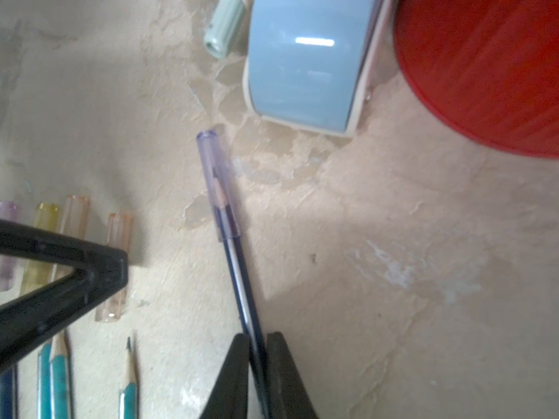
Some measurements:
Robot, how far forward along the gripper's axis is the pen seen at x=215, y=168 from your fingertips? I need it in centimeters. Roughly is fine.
Roughly 5 cm
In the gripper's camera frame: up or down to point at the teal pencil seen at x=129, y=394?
Down
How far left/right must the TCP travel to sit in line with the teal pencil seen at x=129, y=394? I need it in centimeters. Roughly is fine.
6 cm to the left
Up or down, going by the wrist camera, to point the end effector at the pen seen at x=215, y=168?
Up
